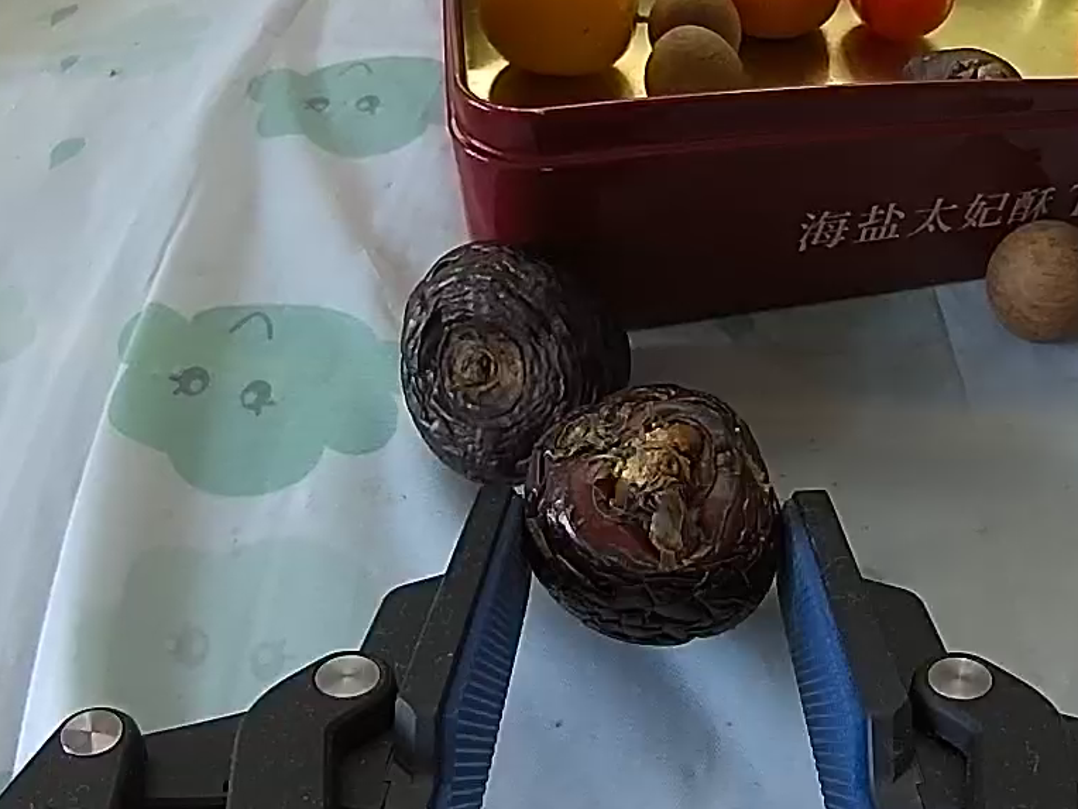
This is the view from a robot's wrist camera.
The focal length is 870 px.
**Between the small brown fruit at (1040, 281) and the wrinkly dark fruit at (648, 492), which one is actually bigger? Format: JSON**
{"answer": "wrinkly dark fruit"}

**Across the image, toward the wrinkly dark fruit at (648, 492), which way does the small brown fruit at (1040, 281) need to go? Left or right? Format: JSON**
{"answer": "left"}

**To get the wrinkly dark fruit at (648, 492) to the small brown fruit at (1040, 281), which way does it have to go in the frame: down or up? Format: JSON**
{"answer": "up"}

